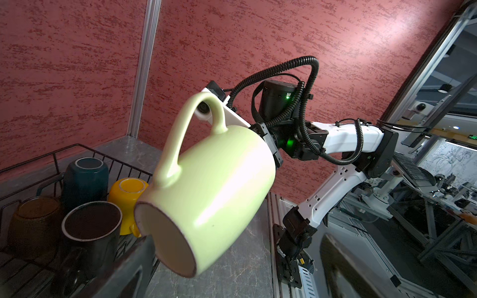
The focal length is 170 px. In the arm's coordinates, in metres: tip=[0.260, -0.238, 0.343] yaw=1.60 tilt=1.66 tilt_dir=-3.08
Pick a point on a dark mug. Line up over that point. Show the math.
Dark mug: at (92, 222)
Spot straight below the gripper: below the picture
Offset right in the picture ≈ -0.178 m
Offset up in the picture ≈ 0.155 m
Picture right, in the arm's axes = (cos(yaw), sin(yaw)) = (cos(1.60), sin(1.60)) = (-0.029, 1.000)
Picture up, in the arm's axes = (-sin(yaw), cos(yaw)) = (-1.000, -0.029)
Move = offset right × picture right + offset up × picture up = -0.178 × (-0.029, 1.000) + 0.155 × (-1.000, -0.029) = (-0.150, -0.182) m
Goal = tip + move = (0.260, -0.238) + (-0.150, -0.182) = (0.110, -0.420) m
Length of the move = √((-0.150)² + (-0.182)²) = 0.236 m
Lined up before moving (within 0.02 m)? 0.236 ≥ 0.02, so no
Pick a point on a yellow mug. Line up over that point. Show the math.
Yellow mug: at (128, 188)
Spot straight below the gripper: below the picture
Offset right in the picture ≈ -0.171 m
Offset up in the picture ≈ 0.247 m
Picture right, in the arm's axes = (cos(yaw), sin(yaw)) = (cos(1.60), sin(1.60)) = (-0.029, 1.000)
Picture up, in the arm's axes = (-sin(yaw), cos(yaw)) = (-1.000, -0.029)
Move = offset right × picture right + offset up × picture up = -0.171 × (-0.029, 1.000) + 0.247 × (-1.000, -0.029) = (-0.242, -0.178) m
Goal = tip + move = (0.260, -0.238) + (-0.242, -0.178) = (0.018, -0.416) m
Length of the move = √((-0.242)² + (-0.178)²) = 0.300 m
Lined up before moving (within 0.02 m)? 0.300 ≥ 0.02, so no
